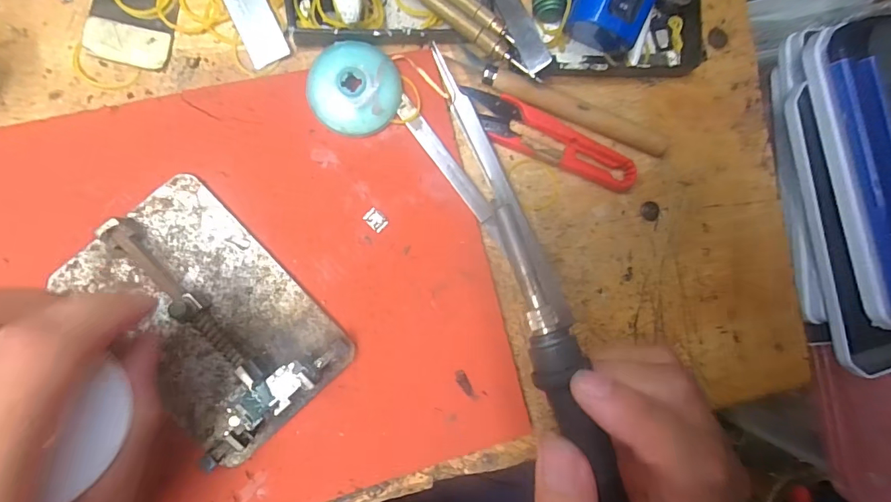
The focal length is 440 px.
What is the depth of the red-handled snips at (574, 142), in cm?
23.2
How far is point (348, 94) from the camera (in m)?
0.20
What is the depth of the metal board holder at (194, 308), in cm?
19.8
